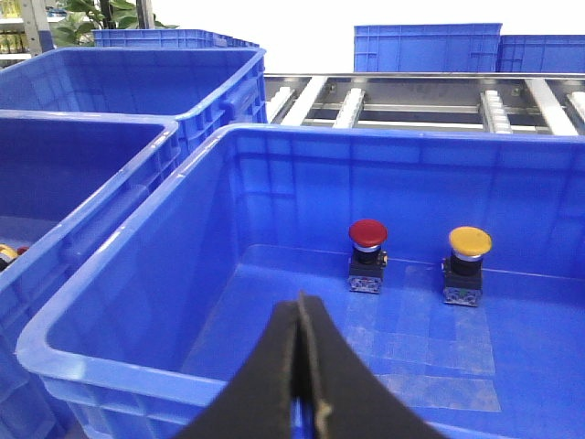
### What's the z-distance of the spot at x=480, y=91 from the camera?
The spot at x=480, y=91 sits about 86.6 centimetres away.

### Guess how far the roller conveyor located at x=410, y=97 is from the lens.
The roller conveyor located at x=410, y=97 sits about 88.9 centimetres away.

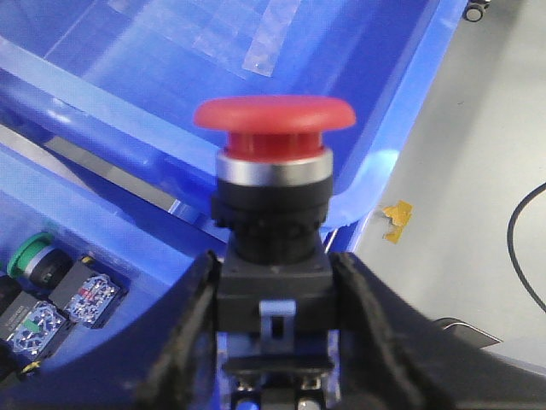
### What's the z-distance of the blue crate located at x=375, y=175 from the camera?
The blue crate located at x=375, y=175 sits about 21.3 centimetres away.

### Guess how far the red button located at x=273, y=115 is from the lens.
The red button located at x=273, y=115 sits about 9.0 centimetres away.

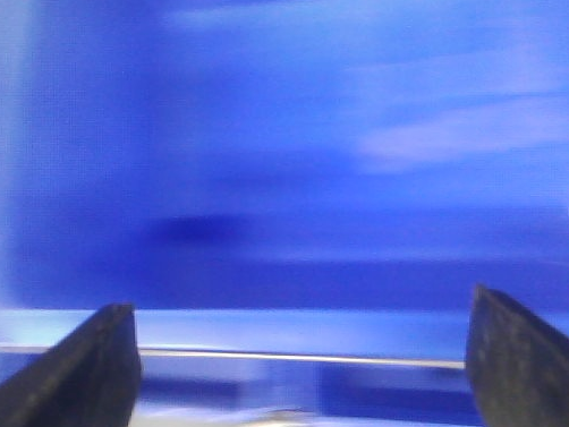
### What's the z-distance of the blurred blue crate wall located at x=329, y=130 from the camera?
The blurred blue crate wall located at x=329, y=130 sits about 37.7 centimetres away.

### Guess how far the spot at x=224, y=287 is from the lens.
The spot at x=224, y=287 sits about 37.4 centimetres away.

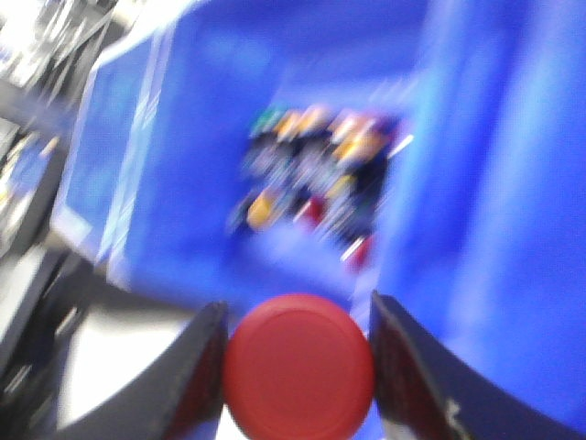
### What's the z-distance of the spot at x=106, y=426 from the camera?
The spot at x=106, y=426 sits about 6.6 centimetres away.

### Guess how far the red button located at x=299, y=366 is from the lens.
The red button located at x=299, y=366 sits about 9.8 centimetres away.

